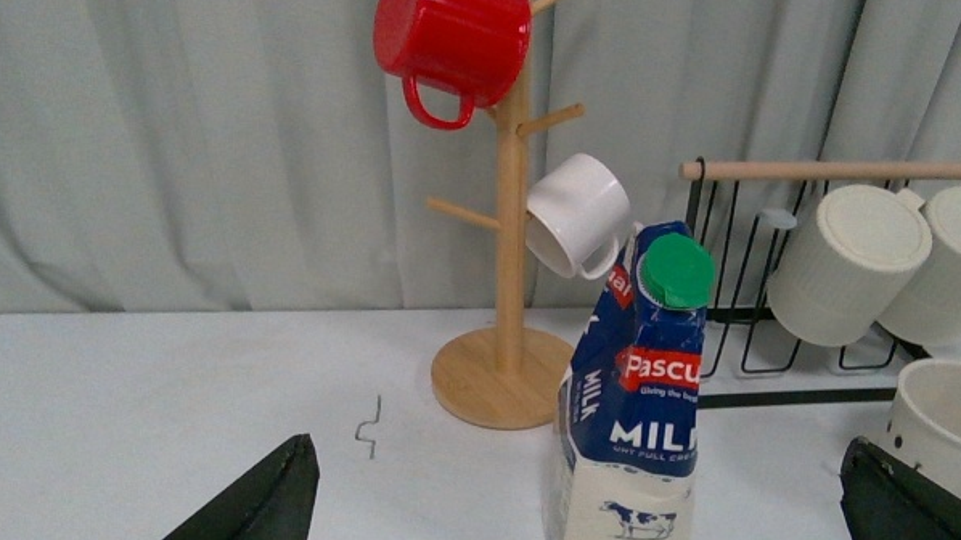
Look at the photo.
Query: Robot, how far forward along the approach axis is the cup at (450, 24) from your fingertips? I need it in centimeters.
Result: 29.1 centimeters.
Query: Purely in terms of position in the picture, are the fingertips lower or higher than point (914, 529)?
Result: Higher.
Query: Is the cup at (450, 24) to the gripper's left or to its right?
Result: Left.
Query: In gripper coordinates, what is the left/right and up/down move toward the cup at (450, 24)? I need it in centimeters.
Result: 3.9 centimeters to the left, 2.9 centimeters up.
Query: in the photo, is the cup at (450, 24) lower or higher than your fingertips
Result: Higher.
